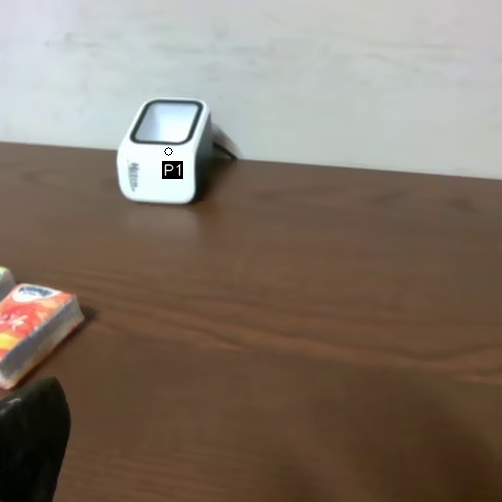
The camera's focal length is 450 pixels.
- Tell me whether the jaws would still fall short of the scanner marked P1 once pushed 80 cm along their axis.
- no
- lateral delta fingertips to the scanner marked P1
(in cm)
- It's 13.2 cm left.
